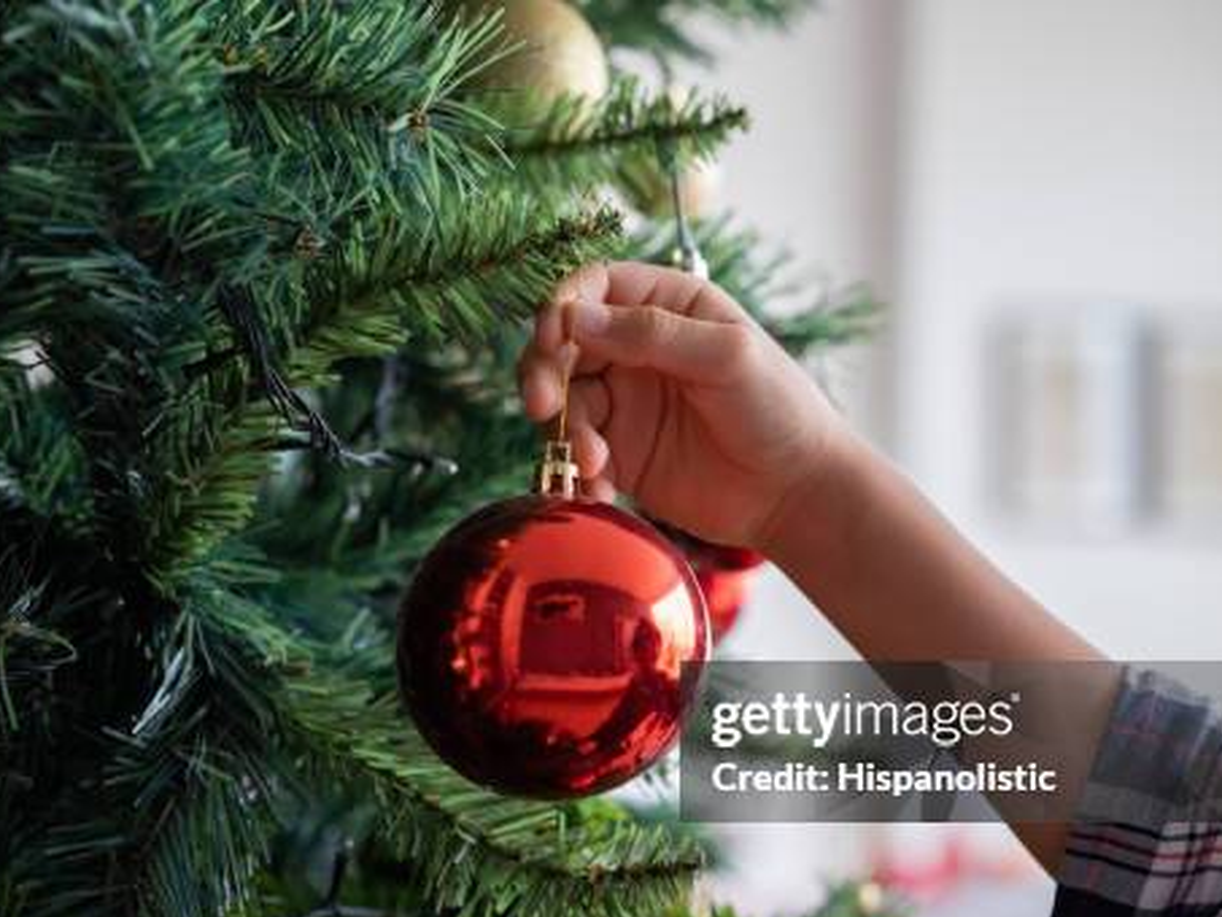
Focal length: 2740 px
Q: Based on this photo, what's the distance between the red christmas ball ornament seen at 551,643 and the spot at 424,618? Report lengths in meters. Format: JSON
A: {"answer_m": 0.041}
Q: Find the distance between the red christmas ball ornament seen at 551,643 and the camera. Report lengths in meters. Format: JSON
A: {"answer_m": 0.795}
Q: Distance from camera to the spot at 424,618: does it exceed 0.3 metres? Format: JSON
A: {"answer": true}
